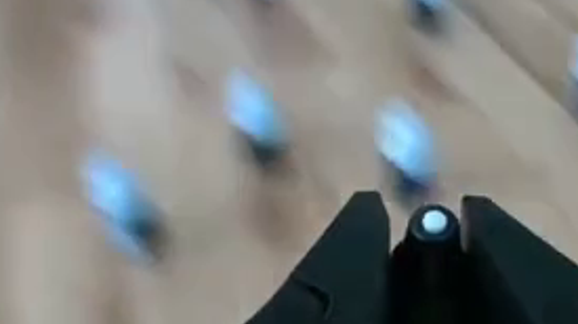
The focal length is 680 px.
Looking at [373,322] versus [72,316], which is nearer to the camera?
[373,322]

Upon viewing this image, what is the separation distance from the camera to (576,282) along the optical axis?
74 mm

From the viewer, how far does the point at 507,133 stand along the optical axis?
0.34 metres

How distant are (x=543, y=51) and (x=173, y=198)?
0.731ft

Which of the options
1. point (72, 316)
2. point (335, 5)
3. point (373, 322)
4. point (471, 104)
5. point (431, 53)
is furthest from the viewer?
point (335, 5)

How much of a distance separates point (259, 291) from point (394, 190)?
0.08m

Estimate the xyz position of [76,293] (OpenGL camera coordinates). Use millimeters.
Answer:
(-87, -54, -303)

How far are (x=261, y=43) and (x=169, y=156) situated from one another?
4.24 inches

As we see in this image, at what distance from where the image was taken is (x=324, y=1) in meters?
0.46

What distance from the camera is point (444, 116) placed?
353 millimetres

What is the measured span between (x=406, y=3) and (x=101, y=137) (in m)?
0.21

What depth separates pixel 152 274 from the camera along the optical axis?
0.30m

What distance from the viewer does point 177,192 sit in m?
0.34

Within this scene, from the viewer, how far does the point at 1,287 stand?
311mm

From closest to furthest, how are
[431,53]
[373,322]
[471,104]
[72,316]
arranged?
1. [373,322]
2. [72,316]
3. [471,104]
4. [431,53]

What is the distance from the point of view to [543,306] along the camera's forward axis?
6.9 centimetres

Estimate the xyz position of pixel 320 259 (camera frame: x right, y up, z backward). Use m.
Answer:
(0.004, -0.012, -0.083)

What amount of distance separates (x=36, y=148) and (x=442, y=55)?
0.23 metres

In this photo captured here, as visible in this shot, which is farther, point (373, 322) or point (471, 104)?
point (471, 104)

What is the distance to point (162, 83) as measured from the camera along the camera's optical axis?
16.07 inches

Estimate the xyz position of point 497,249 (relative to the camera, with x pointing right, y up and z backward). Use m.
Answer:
(0.026, -0.011, -0.084)

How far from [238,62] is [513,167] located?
17.9 centimetres
